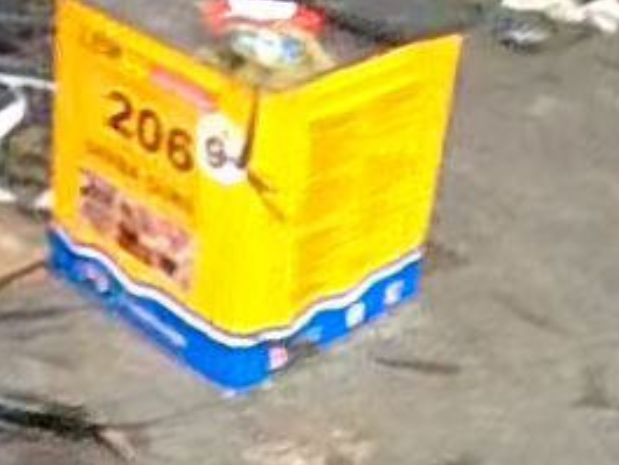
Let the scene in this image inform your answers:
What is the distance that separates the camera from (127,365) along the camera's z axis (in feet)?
3.377

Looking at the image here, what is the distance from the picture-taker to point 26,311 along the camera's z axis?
106.4 cm

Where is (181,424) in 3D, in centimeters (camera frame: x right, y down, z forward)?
(-9.4, 13.9, 97.6)

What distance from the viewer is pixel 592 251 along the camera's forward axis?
122.6cm

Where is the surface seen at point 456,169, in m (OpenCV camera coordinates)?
(0.142, -0.061, 1.299)

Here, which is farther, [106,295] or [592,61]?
[592,61]

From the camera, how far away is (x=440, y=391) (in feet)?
3.400

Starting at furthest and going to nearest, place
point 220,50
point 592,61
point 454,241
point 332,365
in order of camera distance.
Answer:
point 592,61 > point 454,241 > point 332,365 > point 220,50

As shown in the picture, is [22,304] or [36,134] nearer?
[22,304]

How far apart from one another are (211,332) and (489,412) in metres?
0.218

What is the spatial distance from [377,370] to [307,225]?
15.1 centimetres

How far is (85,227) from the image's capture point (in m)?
1.074

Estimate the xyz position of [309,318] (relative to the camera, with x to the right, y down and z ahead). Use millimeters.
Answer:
(0, 65, 1012)

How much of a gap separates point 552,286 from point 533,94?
1.173 ft

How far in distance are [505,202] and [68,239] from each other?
42.7 cm

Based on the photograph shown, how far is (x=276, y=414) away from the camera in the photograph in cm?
99.6

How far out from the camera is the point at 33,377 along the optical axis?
1017mm

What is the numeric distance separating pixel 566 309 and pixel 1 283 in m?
0.476

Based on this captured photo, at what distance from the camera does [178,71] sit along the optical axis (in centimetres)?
94.5

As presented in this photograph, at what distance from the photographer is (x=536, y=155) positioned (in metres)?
1.366

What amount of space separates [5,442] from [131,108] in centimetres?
25.6

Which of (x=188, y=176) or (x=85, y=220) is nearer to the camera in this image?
(x=188, y=176)

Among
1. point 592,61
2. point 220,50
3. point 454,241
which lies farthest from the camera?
point 592,61
